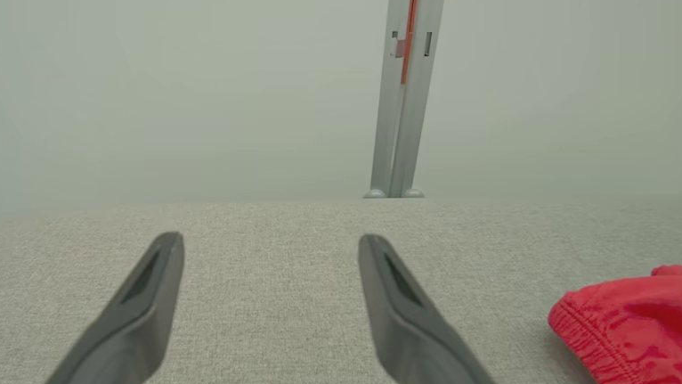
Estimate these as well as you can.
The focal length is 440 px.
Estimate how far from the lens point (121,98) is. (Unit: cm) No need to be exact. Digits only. 66
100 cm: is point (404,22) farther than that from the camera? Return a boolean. false
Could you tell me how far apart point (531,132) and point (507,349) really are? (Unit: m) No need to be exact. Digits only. 0.59
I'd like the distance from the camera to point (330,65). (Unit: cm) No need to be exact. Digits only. 70
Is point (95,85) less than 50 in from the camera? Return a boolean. true
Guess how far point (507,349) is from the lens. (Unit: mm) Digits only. 280
